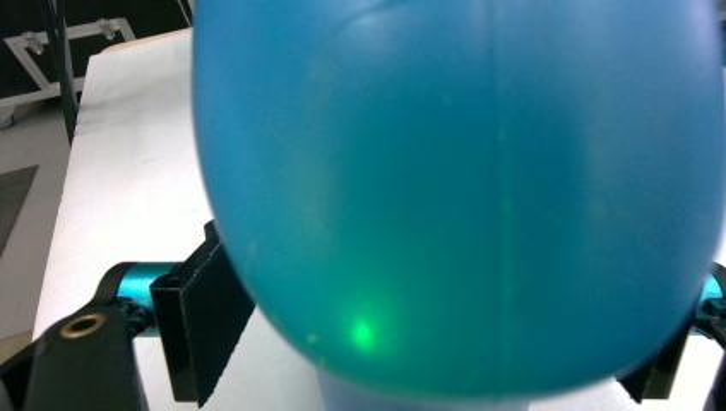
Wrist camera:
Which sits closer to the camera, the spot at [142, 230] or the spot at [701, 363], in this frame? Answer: the spot at [701, 363]
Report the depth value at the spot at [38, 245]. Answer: approximately 103.0 cm
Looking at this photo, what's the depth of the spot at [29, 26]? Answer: approximately 121.7 cm
